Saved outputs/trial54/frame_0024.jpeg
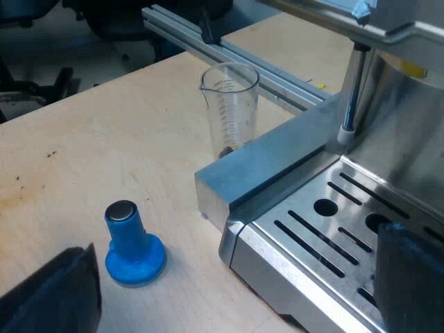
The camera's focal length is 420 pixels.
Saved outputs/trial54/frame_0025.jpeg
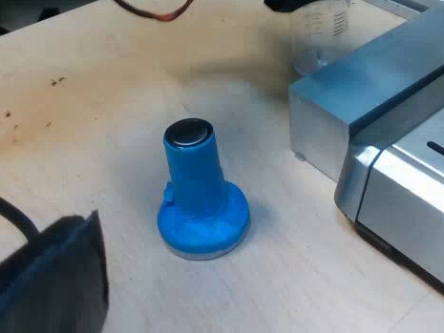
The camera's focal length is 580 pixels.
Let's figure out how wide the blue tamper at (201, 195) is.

0.042 m.

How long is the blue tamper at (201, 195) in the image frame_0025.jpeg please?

0.075 m.

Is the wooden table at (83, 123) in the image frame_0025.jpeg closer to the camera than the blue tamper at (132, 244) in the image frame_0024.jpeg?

No.

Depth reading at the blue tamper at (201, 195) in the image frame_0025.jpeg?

0.299 m.

